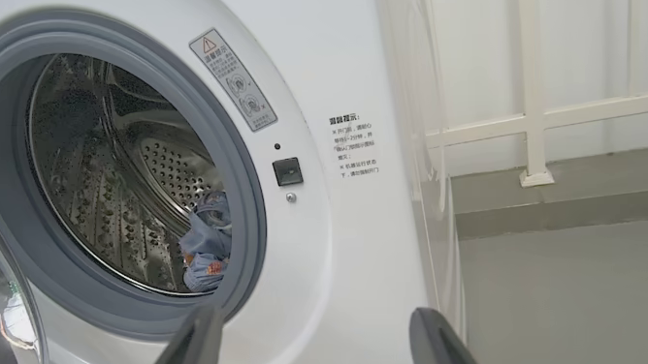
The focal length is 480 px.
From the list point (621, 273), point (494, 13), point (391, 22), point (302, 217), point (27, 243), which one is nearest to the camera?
point (391, 22)

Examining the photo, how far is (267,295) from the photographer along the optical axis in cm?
44.1

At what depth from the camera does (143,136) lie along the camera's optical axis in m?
0.763

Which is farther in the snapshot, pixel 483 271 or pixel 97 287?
pixel 483 271

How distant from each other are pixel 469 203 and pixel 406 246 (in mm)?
801

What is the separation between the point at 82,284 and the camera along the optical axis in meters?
0.533

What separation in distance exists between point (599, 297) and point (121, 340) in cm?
78.5

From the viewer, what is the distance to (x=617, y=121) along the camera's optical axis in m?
1.130

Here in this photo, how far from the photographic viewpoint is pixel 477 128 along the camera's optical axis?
1.103 meters

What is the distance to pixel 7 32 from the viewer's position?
1.328ft

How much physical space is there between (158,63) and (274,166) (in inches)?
4.72

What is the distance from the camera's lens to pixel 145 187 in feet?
2.600

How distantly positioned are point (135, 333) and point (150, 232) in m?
0.277

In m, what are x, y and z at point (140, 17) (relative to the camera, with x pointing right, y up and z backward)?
(-0.141, 0.125, -0.372)

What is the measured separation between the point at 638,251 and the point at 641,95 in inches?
12.81

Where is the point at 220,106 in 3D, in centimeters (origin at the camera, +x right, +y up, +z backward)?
(-8.3, 6.0, -38.9)

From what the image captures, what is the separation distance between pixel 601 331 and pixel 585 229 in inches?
14.44

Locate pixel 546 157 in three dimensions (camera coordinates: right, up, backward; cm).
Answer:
(53.8, 5.7, -119.0)

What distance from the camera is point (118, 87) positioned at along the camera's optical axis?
729 mm

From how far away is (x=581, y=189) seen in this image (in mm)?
1071

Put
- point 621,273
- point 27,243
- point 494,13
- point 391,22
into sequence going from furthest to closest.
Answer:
1. point 494,13
2. point 621,273
3. point 27,243
4. point 391,22

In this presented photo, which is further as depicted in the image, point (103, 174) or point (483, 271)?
point (483, 271)
